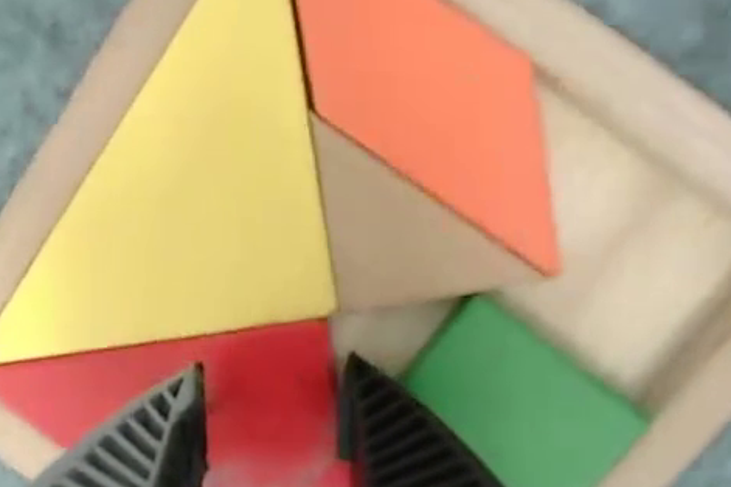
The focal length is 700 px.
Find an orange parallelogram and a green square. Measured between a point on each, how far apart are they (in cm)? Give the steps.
Orange parallelogram: pixel (421, 98), depth: about 10.5 cm
Green square: pixel (514, 407), depth: about 11.4 cm
Gap in the image plane: about 5.0 cm
Depth gap = 11.4 - 10.5 = 0.9 cm
Straight-line distance = sqrt(gap in the image plane^2 + depth gap^2) = sqrt(5.0^2 + 0.9^2) = 5.1 cm
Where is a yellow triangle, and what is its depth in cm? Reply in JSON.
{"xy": [187, 203], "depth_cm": 11.2}
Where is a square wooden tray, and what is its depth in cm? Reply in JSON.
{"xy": [663, 89], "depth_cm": 10.3}
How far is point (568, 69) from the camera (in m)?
0.104
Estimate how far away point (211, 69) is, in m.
0.106
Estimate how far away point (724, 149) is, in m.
0.103
